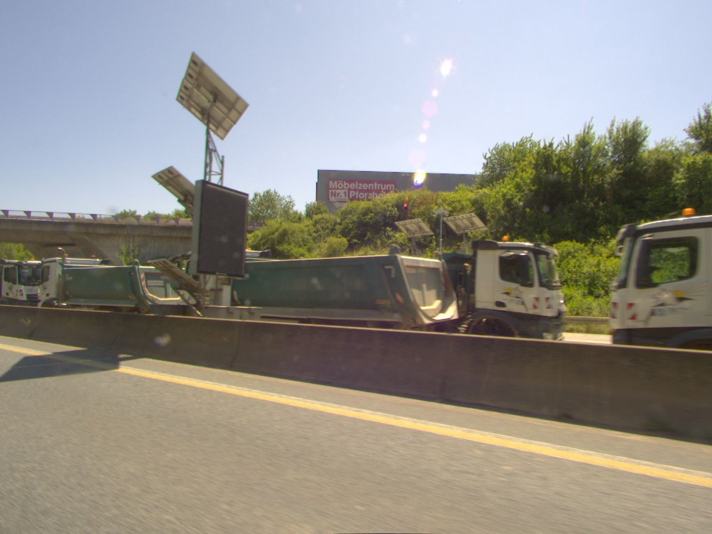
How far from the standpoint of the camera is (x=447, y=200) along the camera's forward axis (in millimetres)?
41375

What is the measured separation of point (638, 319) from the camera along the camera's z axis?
7219 mm

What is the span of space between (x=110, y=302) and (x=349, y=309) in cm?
1148

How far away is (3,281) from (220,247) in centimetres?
1993

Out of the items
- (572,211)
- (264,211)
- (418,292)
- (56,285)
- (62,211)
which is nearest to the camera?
(418,292)

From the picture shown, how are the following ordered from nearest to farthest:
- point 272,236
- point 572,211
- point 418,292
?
point 418,292 → point 572,211 → point 272,236

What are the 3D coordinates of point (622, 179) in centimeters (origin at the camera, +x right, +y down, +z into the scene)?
(1897, -601, 3015)

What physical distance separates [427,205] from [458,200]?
9.37 feet

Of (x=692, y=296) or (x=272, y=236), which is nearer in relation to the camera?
(x=692, y=296)

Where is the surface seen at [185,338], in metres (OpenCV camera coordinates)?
(-3.37, 1.38, 8.86)

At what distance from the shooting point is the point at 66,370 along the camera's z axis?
25.0 ft

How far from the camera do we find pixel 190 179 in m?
10.9

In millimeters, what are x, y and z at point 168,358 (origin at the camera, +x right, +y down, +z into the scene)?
(-3634, 1716, 8726)

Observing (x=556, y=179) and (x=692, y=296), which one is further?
(x=556, y=179)

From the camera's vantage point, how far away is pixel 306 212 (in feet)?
235

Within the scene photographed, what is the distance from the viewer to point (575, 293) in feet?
78.7

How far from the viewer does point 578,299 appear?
22724mm

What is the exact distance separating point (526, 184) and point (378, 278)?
108 feet

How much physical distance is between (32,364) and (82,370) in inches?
50.3

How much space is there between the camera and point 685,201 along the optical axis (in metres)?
27.0

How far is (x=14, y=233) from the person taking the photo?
5686cm

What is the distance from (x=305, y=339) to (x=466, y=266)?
720cm

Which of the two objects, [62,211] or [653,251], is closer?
[653,251]
